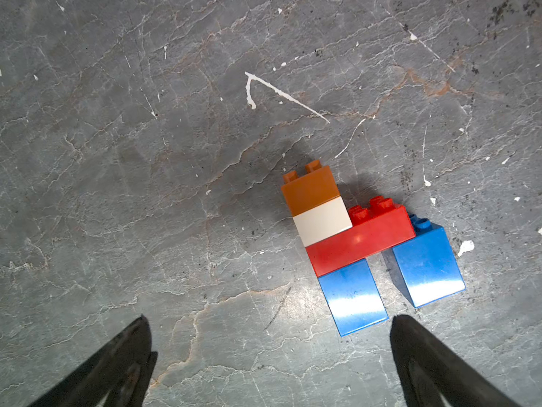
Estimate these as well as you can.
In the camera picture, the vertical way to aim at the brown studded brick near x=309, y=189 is up.
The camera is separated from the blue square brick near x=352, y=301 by 5.9 inches.
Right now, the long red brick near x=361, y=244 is 3.0 inches from the gripper tips.
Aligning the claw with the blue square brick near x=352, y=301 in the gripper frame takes 1.9 inches to the right and 1.3 inches down.
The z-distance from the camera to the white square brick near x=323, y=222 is 5.8 inches.
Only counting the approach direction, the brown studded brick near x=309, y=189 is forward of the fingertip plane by 2.8 inches.
